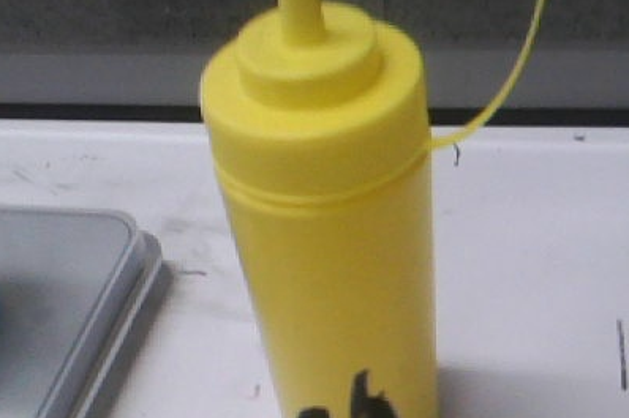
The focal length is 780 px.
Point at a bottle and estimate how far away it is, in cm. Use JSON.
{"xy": [315, 114], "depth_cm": 19.6}
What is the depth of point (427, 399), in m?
0.293
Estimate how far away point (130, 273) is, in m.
0.362
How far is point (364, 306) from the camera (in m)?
0.236
